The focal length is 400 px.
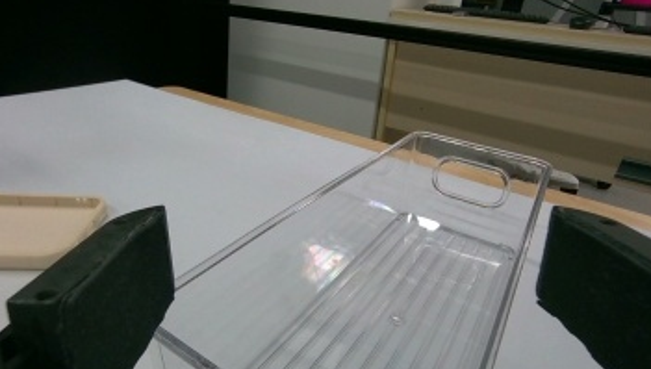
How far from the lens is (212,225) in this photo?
302 mm

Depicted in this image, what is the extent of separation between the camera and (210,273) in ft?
0.500

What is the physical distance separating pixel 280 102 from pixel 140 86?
1181mm

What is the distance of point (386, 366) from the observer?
197 mm

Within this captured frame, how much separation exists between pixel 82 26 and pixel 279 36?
2.383 ft

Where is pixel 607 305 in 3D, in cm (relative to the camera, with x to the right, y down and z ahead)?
(5.3, 2.3, 7.5)

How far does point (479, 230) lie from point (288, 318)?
0.562 feet

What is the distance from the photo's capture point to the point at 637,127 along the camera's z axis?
118.0cm

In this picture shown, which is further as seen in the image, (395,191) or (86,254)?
(395,191)

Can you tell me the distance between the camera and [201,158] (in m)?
0.416

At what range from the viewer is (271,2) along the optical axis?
1.636 m

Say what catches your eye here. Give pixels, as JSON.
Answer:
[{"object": "clear plastic tray", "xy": [408, 280]}]

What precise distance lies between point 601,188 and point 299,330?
217.9cm

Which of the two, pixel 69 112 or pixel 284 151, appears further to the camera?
pixel 69 112

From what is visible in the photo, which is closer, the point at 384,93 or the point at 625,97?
the point at 625,97

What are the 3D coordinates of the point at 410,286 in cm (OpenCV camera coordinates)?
(5.4, 6.5, 25.5)

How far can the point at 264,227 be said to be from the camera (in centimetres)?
17.2

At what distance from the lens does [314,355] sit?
0.199 m
